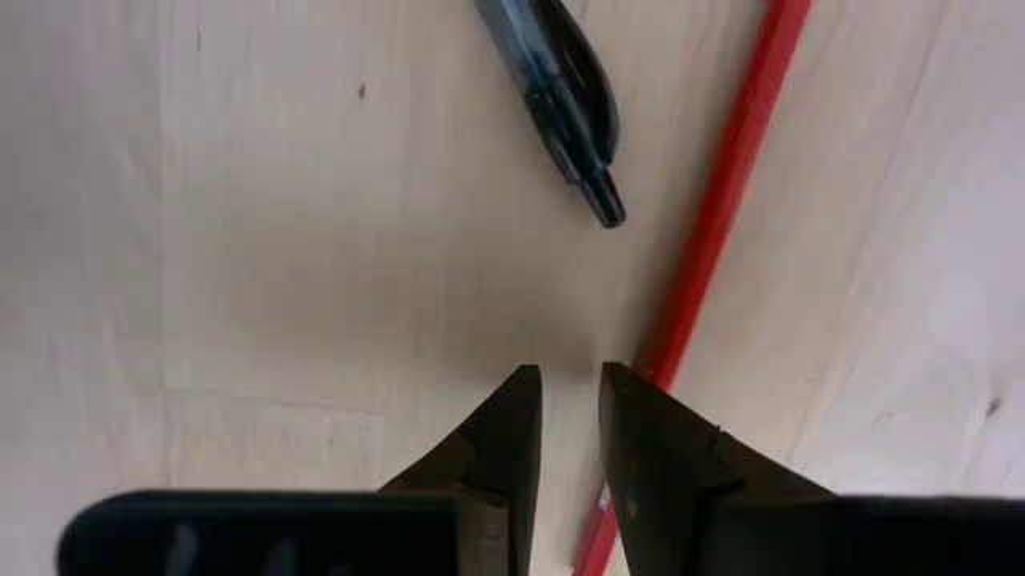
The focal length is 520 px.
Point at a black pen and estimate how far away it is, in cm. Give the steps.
Pixel: (551, 80)
Opposite edges: (532, 121), (609, 83)
Size in pixels = √((609 − 532)² + (121 − 83)²) = 86 px
Physical size ≈ 1.5 cm
Depth = focal length × physical size ÷ size in pixels = 520 × 1.5 ÷ 86 = 9.1 cm
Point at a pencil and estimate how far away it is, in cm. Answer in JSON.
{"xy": [729, 176], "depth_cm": 9.9}
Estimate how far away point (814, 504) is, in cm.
3.8
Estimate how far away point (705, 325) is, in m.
0.109
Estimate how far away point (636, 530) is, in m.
0.082
